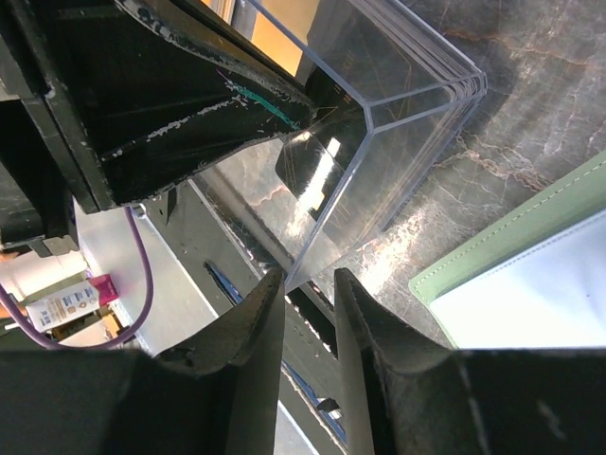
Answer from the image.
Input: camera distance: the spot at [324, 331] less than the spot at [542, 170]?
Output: no
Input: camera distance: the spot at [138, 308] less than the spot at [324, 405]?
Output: no
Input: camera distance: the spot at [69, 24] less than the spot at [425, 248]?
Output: yes
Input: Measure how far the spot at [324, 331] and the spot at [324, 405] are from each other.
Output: 6.6 cm
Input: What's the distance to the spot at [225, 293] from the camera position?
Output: 36.0 cm
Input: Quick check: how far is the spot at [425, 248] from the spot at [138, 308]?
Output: 57.1 cm
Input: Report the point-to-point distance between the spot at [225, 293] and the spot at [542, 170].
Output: 28.2 cm
